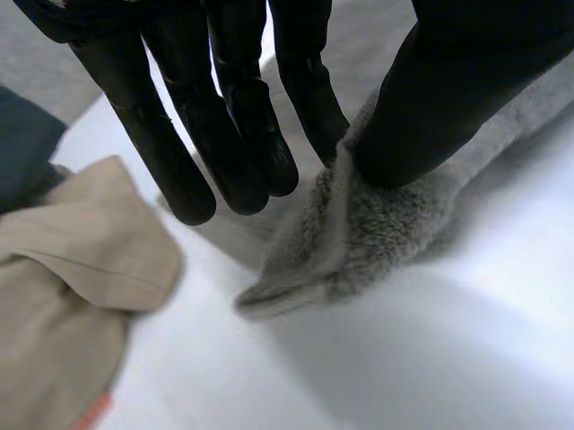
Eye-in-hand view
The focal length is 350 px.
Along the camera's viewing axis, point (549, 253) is 15.4 cm out.
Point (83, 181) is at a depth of 24.7 cm.
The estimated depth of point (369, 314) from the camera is 17.6 cm.
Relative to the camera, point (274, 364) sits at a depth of 18.6 cm.
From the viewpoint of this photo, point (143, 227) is 24.5 cm away.
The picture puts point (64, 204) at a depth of 22.7 cm.
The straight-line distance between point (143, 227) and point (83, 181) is 5.4 cm.
